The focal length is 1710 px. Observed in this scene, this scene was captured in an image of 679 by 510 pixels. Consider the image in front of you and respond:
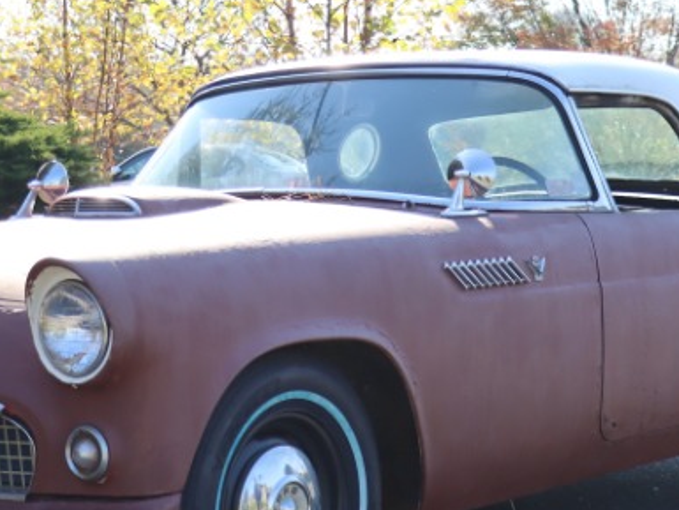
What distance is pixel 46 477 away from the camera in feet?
12.4

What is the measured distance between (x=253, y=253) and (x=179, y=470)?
0.59 metres

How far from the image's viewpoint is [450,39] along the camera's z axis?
1262 cm

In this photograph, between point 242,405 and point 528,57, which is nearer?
point 242,405

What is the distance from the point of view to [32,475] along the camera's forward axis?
150 inches

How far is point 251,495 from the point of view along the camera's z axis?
4.12m

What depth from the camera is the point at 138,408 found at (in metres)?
3.75

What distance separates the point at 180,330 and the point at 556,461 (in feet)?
5.28

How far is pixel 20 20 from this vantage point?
669 inches

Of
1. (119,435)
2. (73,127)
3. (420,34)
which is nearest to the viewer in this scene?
(119,435)

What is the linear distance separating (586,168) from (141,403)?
2217 millimetres

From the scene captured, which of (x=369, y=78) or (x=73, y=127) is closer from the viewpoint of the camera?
(x=369, y=78)

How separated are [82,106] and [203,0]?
5.09 feet

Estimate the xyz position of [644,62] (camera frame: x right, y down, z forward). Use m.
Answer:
(1.11, -0.70, 6.29)

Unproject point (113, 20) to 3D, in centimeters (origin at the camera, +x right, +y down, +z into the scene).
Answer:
(-201, -209, 1511)

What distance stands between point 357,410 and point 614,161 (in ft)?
7.83

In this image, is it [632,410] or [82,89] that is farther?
[82,89]

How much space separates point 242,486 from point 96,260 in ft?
2.31

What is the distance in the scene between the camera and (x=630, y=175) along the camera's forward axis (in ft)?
21.6

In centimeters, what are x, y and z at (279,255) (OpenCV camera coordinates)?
(-15, 0, 419)

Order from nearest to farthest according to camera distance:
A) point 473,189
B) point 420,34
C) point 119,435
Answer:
point 119,435 < point 473,189 < point 420,34

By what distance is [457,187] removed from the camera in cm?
495

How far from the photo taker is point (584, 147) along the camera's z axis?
554cm
